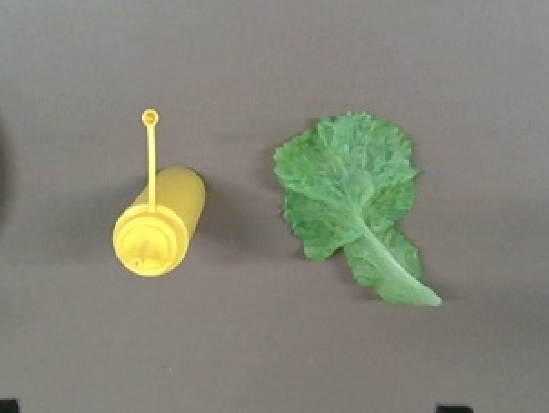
Question: What's the distance from my viewpoint to the lettuce at pixel [349, 181] in cm? Digits only.
Answer: 55.7

Question: Find the depth of the surface at [359, 362]. Answer in cm. Digits only.
Answer: 61.0

Question: How much distance separates the camera from the surface at [79, 193] in cm? Digits only.
Answer: 57.9

